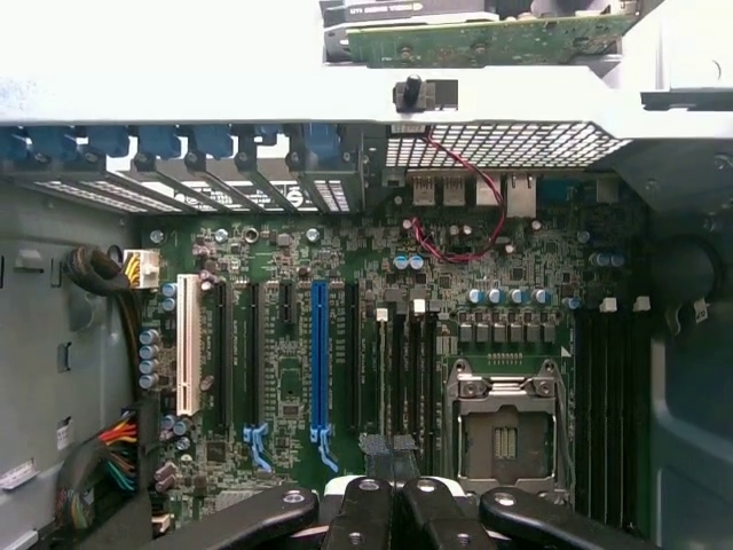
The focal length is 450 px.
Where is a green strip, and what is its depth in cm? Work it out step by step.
Position in the image: (494, 41)
Opposite edges: (351, 51), (619, 38)
Span in the image = √((619 − 351)² + (51 − 38)²) = 268 px
Physical span ≈ 14.6 cm
Depth = focal length × physical span / span in the image = 450 × 14.6 / 268 = 24.5 cm
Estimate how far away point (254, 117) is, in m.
0.137
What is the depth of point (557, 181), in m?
0.273
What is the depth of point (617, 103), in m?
0.147
